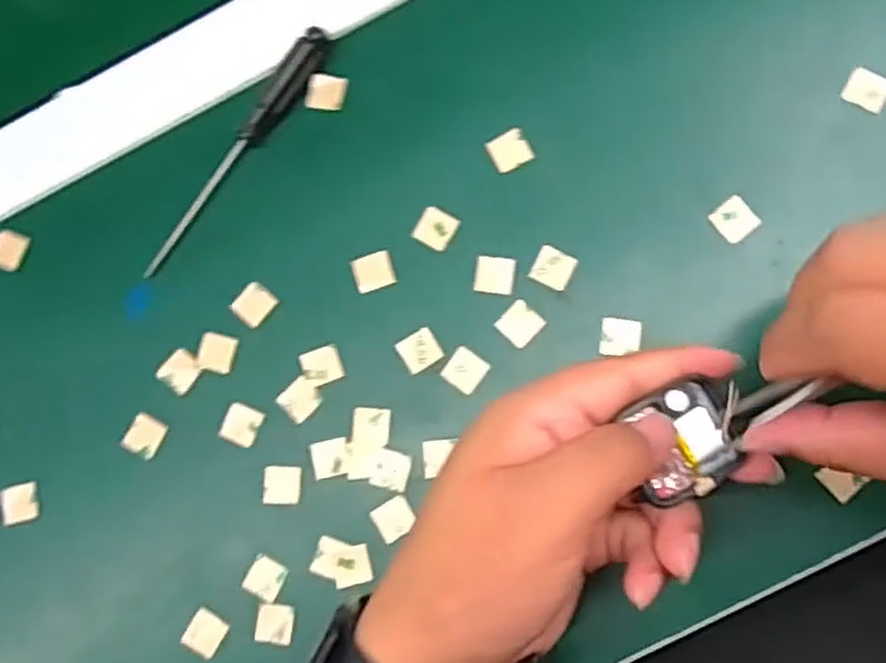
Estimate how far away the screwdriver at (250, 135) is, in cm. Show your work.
Edge pixels: (325, 31), (149, 279)
Actual span across the line of sight: about 13.6 cm
Apparent span = sqrt((325 - 149)^2 + (279 - 31)^2) = 304 px
Focal length: about 770 px
Depth = focal length * actual span / apparent span = 770 * 13.6 / 304 = 34.4 cm
